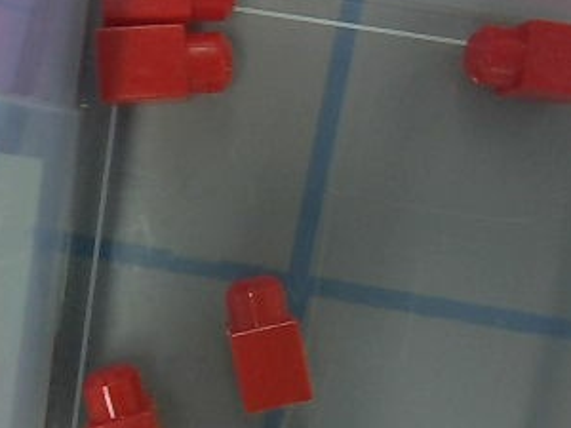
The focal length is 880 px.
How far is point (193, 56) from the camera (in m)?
0.373
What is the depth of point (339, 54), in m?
0.408
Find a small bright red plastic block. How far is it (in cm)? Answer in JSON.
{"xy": [263, 331], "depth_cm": 38.1}
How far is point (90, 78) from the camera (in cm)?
39.5
